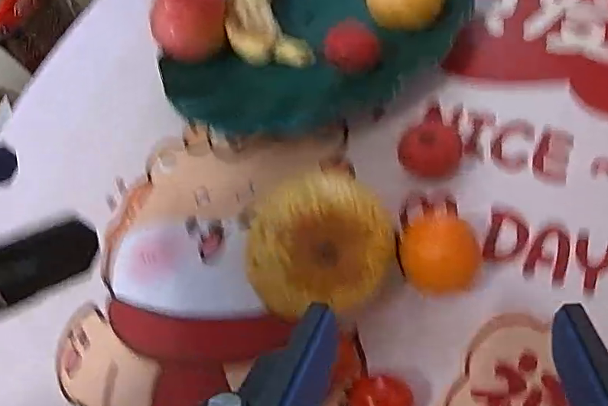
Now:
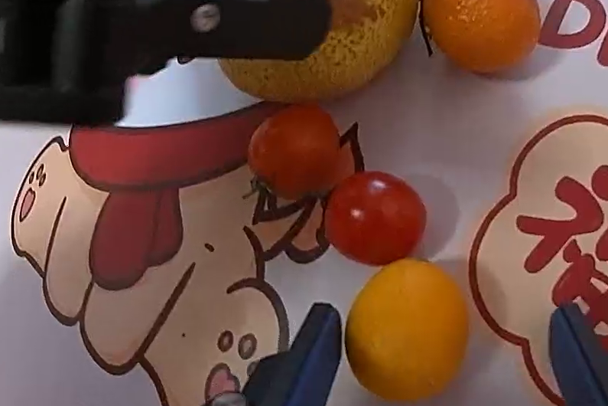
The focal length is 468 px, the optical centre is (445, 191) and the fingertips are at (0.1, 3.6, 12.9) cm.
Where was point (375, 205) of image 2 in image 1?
[382, 398]
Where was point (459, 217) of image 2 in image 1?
[433, 393]
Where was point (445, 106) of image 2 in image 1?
[418, 318]
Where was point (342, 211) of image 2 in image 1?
[360, 397]
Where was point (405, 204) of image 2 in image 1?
[399, 389]
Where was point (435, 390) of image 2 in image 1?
out of view
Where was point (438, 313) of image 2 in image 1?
out of view
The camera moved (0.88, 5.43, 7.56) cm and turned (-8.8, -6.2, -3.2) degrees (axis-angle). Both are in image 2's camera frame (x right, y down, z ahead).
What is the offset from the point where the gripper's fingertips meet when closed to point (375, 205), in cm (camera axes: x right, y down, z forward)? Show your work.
In image 1: (382, 398)
Lens distortion: too large to triangulate
Estimated depth ≈ 12.6 cm
Right of the camera = (x − centre x) × depth / focal length = (375 − 445) × 12.6 / 468 = -1.9 cm
Down from the camera = (y − centre y) × depth / focal length = (205 − 191) × 12.6 / 468 = 0.4 cm
Offset = (right, down, depth) − fingertips = (-1.9, 0.4, 12.6) − (0.1, 3.6, 12.9) = (-2.0, -3.2, -0.3) cm
Would the fingertips close on that exact spot? no
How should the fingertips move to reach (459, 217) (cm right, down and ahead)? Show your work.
In image 1: (433, 393)
Lens distortion: too large to triangulate
Estimated depth ≈ 14.4 cm
Right of the camera = (x − centre x) × depth / focal length = (459 − 445) × 14.4 / 468 = 0.4 cm
Down from the camera = (y − centre y) × depth / focal length = (217 − 191) × 14.4 / 468 = 0.8 cm
Offset = (right, down, depth) − fingertips = (0.4, 0.8, 14.4) − (0.1, 3.6, 12.9) = (0.3, -2.8, 1.5) cm
Would the fingertips close on that exact spot? no
